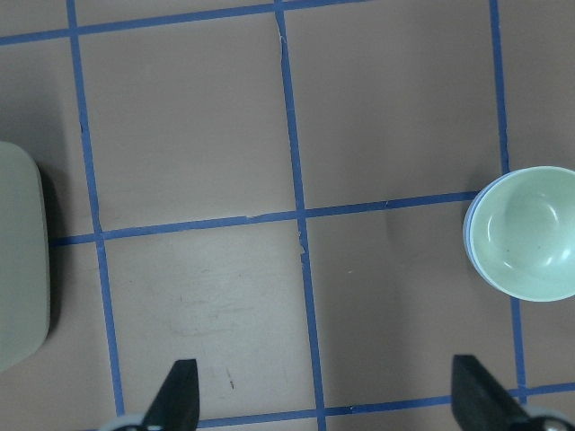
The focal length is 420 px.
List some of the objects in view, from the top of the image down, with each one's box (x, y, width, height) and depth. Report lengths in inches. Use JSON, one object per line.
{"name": "pale green plastic container", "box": [0, 142, 49, 230], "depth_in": 17.5}
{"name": "light green bowl", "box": [464, 166, 111, 136], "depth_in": 19.1}

